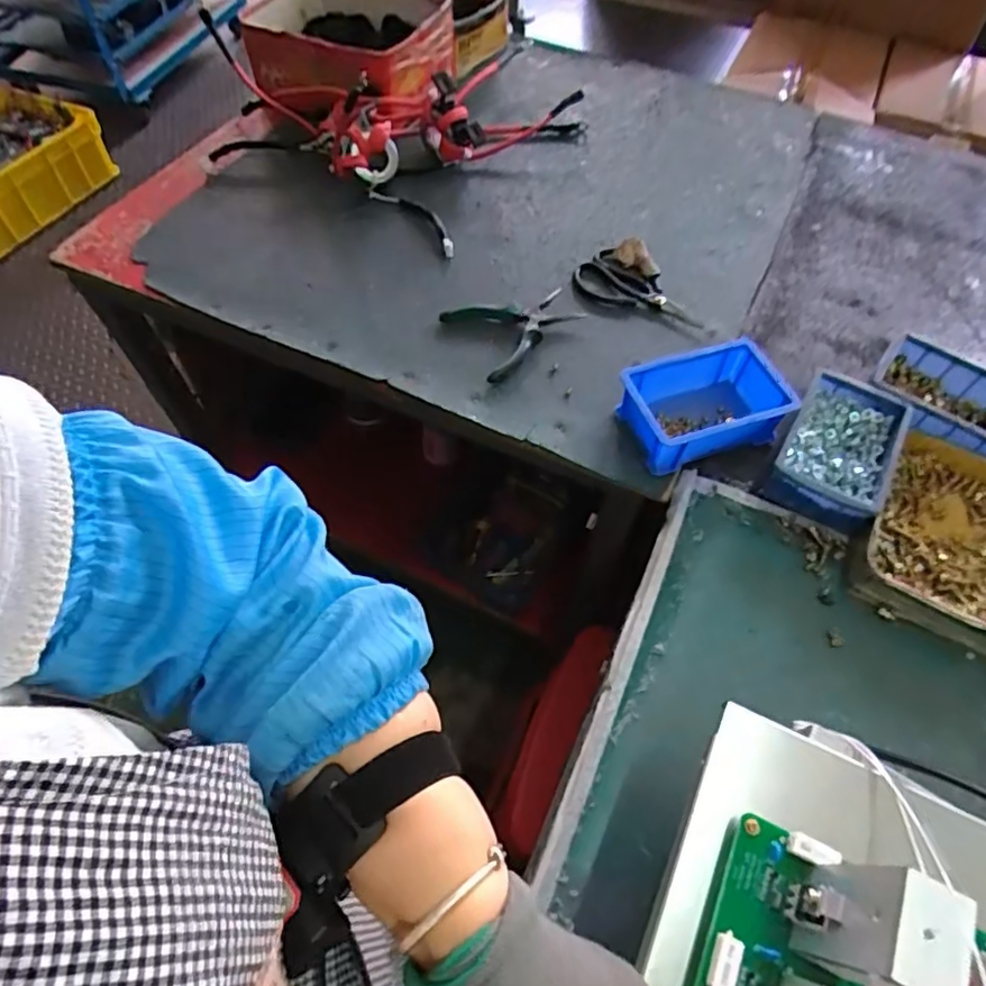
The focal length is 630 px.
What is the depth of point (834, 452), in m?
0.579
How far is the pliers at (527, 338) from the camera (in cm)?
70.6
